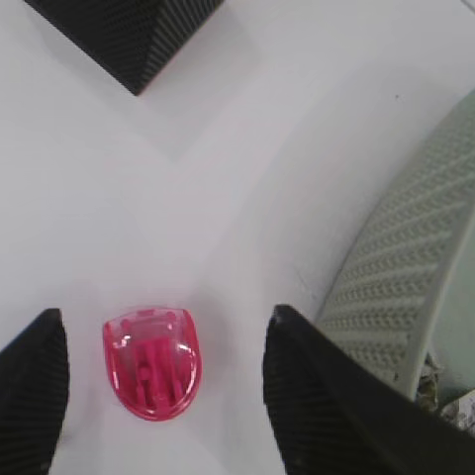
Operator: If we only count the gripper's forward direction, how far is the pink translucent plastic pencil sharpener from the fingertips in millimetres?
Robot: 54
Operator: In camera terms, does the TCP go up or down to point at the pink translucent plastic pencil sharpener?
Robot: down
